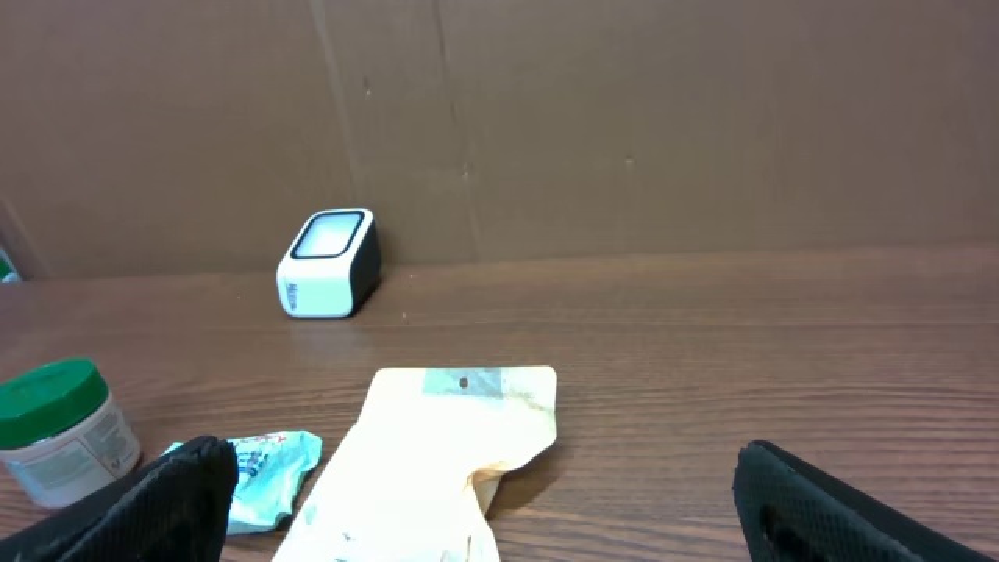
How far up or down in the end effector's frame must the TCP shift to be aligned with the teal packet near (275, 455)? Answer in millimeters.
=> down by 177 millimeters
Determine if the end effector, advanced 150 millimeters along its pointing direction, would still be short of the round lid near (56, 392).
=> yes
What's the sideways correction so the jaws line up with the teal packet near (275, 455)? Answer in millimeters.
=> left by 149 millimeters
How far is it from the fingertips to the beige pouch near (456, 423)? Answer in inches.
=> 10.4 inches
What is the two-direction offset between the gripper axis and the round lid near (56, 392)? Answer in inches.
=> left by 11.6 inches, down by 5.4 inches
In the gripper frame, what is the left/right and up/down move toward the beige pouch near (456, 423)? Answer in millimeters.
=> left by 28 millimeters, down by 164 millimeters
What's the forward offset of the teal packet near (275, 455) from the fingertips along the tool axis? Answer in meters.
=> 0.186 meters
